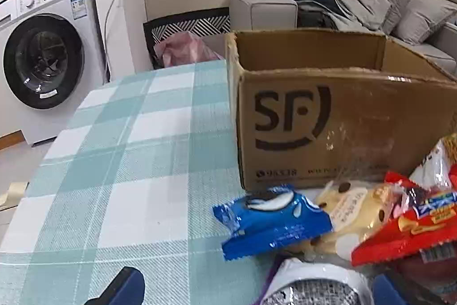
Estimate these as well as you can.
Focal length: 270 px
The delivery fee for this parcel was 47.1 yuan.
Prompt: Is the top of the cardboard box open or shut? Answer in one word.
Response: Open

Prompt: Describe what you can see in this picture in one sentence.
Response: A brown cardboard box marked SF and several colourful snack packets sit on a table with a green and white checked cloth, with a washing machine and a sofa in the background.

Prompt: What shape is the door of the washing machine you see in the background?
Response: Round

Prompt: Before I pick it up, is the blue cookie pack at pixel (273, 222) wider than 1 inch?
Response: Yes.

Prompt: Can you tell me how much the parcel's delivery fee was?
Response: The delivery fee was 47.1 yuan.

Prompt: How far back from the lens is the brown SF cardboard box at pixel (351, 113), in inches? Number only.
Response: 8.8

